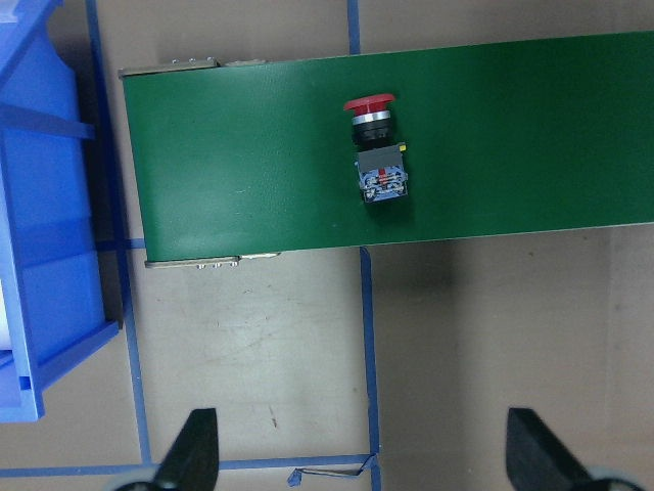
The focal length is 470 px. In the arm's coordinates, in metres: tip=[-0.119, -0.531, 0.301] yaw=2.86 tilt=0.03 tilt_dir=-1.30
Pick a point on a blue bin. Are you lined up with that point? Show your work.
Blue bin: at (53, 324)
Spot straight below the gripper: (349, 278)
Error right in the image ≈ -0.242 m
Error up in the image ≈ -0.018 m
Image right, in the arm's axes = (cos(yaw), sin(yaw)) = (cos(2.86), sin(2.86)) = (-0.961, 0.278)
Image up, in the arm's axes = (-sin(yaw), cos(yaw)) = (-0.278, -0.961)
Move = error right * image right + error up * image up = -0.242 * (-0.961, 0.278) + (-0.018) * (-0.278, -0.961) = (0.238, -0.050) m
New position = tip + move = (-0.119, -0.531) + (0.238, -0.050) = (0.119, -0.581) m
Length of the move = sqrt(0.238^2 + (-0.050)^2) = 0.243 m
Lined up (within 0.02 m)? 0.243 >= 0.02, so no
